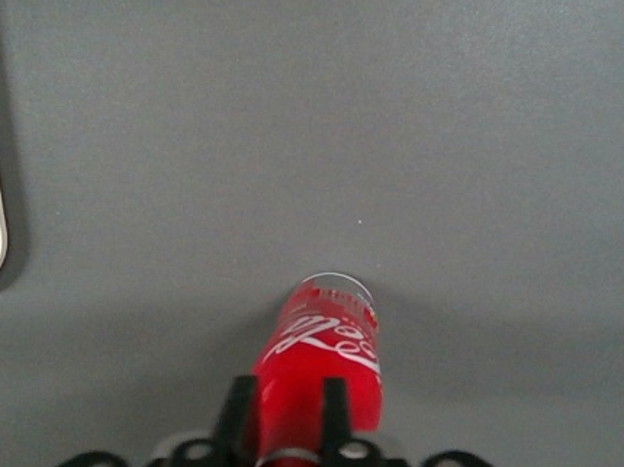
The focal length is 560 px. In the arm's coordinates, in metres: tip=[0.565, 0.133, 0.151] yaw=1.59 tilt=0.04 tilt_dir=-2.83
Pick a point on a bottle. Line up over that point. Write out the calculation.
Bottle: pixel (324, 338)
Spot straight below the gripper: (280, 408)
Error right in the picture ≈ 0.012 m
Error up in the picture ≈ 0.008 m
Picture right, in the arm's axes = (cos(yaw), sin(yaw)) = (cos(1.59), sin(1.59)) = (-0.019, 1.000)
Picture up, in the arm's axes = (-sin(yaw), cos(yaw)) = (-1.000, -0.019)
Move = error right · picture right + error up · picture up = 0.012 · (-0.019, 1.000) + 0.008 · (-1.000, -0.019) = (-0.008, 0.012) m
Goal = tip + move = (0.565, 0.133) + (-0.008, 0.012) = (0.557, 0.145) m
Length of the move = √((-0.008)² + 0.012²) = 0.014 m
Lined up already (within 0.02 m)? 0.014 < 0.02, so yes
